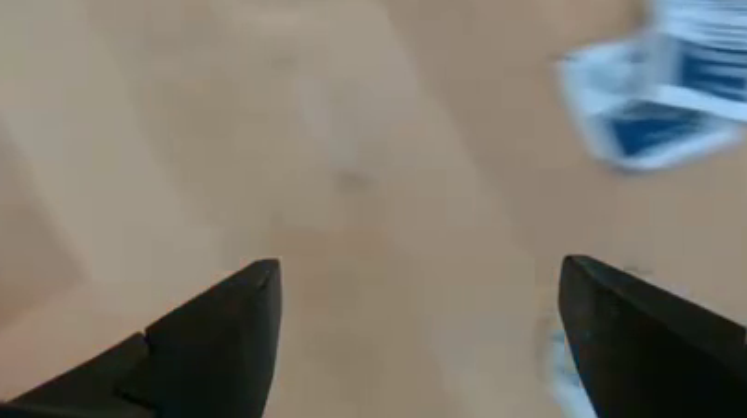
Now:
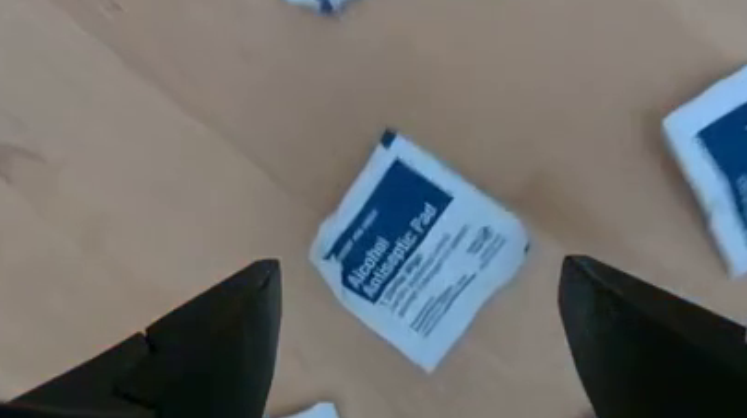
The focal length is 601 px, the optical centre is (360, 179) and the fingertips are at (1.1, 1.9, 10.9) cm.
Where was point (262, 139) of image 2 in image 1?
[543, 241]
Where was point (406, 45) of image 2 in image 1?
[669, 216]
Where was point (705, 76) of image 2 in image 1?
out of view
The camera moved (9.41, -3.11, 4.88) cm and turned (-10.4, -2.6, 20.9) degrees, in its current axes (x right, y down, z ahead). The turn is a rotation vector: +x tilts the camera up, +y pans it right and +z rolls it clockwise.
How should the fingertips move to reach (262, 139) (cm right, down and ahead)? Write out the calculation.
Same point in image 1: (543, 241)
Lens distortion: small
With the camera's turn undone = (543, 241) rotated by (10.4, 2.6, -20.9) degrees = (565, 58)
Parallax in x = 565 - 262 = 303 px
Pixels from centre = 565 - 360 = 205 px
Depth = (focal length * move right - pixels from centre * move ahead) / parallax = (601 * 9.41 - 205 * 4.88) / 303 = (5655.41 - 1000.4) / 303 = 4655.01 / 303 = 15.4 cm
Right of the camera = (x - centre x) * depth / focal length = (262 - 360) * 15.4 / 601 = -2.5 cm
Down from the camera = (y - centre y) * depth / focal length = (139 - 179) * 15.4 / 601 = -1.0 cm
From the fingertips = (right, down, depth) - fingertips = (-2.5, -1.0, 15.4) - (1.1, 1.9, 10.9) = (-3.6, -2.9, 4.5) cm
Would the fingertips close on that exact spot? no
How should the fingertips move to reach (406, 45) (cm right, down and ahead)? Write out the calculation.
Same point in image 1: (669, 216)
Lens distortion: small
With the camera's turn undone = (669, 216) rotated by (10.4, 2.6, -20.9) degrees = (684, -15)
Parallax in x = 684 - 406 = 278 px
Pixels from centre = 684 - 360 = 324 px
Depth = (focal length * move right - pixels from centre * move ahead) / parallax = (601 * 9.41 - 324 * 4.88) / 278 = (5655.41 - 1581.12) / 278 = 4074.29 / 278 = 14.7 cm
Right of the camera = (x - centre x) * depth / focal length = (406 - 360) * 14.7 / 601 = 1.1 cm
Down from the camera = (y - centre y) * depth / focal length = (45 - 179) * 14.7 / 601 = -3.3 cm
From the fingertips = (right, down, depth) - fingertips = (1.1, -3.3, 14.7) - (1.1, 1.9, 10.9) = (0.0, -5.2, 3.8) cm
Would the fingertips close on that exact spot? no
